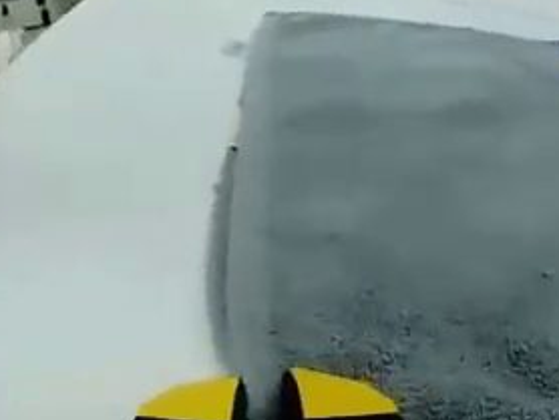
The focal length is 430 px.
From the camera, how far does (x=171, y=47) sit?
0.324 meters

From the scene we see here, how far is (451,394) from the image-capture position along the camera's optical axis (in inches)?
4.50

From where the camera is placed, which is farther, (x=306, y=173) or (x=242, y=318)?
(x=306, y=173)

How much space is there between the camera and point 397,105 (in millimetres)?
227

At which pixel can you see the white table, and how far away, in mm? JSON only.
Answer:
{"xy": [17, 276], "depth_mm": 158}

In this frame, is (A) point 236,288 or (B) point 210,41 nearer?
(A) point 236,288

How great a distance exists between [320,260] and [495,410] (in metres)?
0.080

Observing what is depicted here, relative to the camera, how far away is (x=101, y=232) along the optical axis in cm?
17.8

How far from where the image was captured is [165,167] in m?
0.209

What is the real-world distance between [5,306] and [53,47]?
0.959ft

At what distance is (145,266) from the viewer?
0.165 meters

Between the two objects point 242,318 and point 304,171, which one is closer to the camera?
point 242,318

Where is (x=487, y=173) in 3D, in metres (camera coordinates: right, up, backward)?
(0.098, 0.016, -0.184)

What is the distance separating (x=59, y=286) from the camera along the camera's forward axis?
0.156 metres

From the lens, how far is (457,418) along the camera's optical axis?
109 millimetres

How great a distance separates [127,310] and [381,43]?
0.852 ft

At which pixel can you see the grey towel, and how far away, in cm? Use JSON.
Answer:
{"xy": [479, 195], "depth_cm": 17.3}

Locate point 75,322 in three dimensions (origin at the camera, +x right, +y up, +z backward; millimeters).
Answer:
(-76, -43, -144)

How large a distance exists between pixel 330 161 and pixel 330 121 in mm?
34
